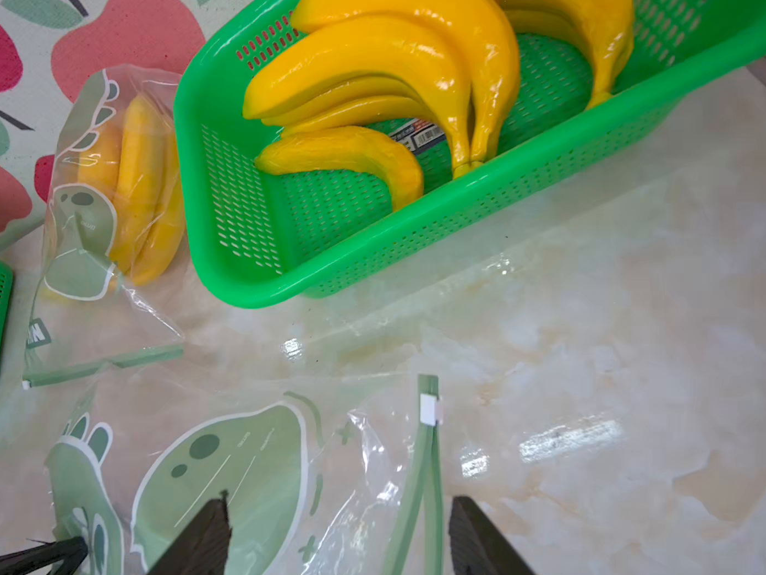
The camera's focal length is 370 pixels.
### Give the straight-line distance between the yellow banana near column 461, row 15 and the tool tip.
Roughly 29.9 centimetres.

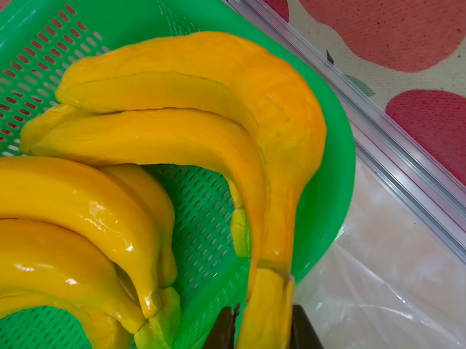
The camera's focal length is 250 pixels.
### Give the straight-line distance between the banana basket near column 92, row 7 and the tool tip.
Roughly 23.1 centimetres.

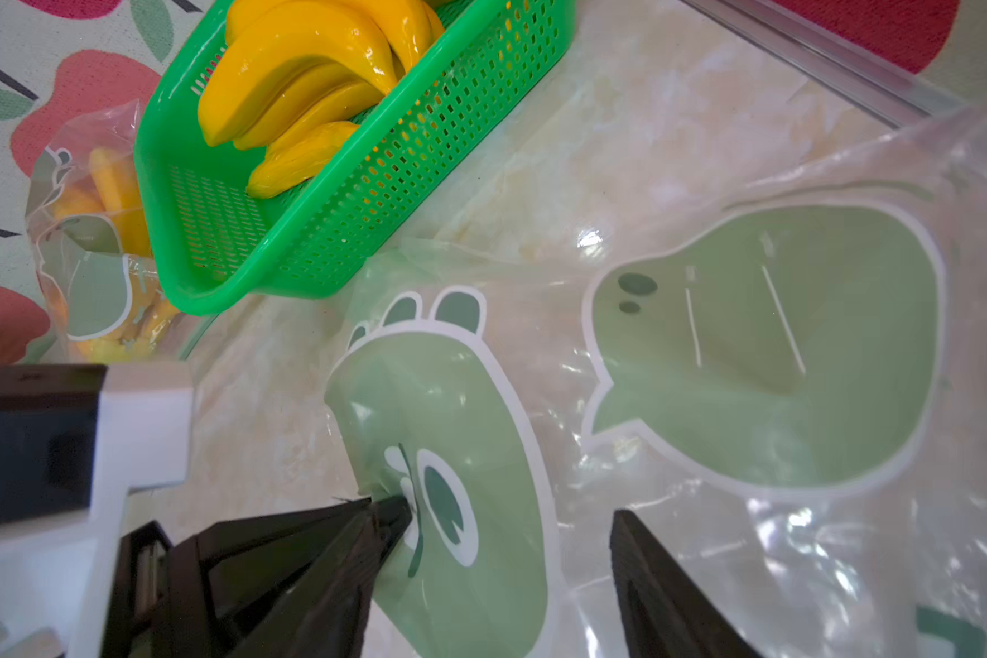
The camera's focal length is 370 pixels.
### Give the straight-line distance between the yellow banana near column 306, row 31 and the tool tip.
Roughly 32.7 centimetres.

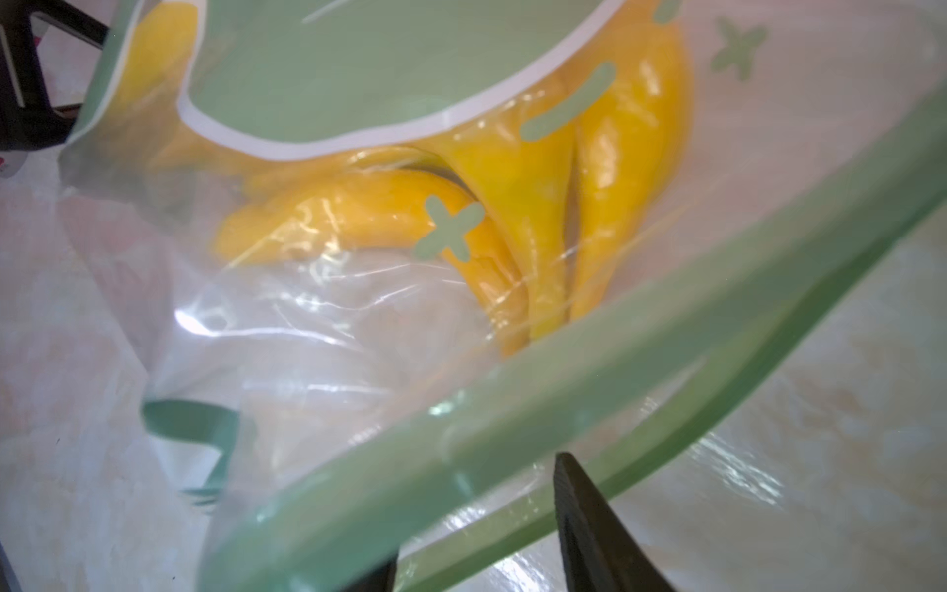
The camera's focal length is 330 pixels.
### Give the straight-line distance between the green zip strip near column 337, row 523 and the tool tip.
Roughly 10.1 centimetres.

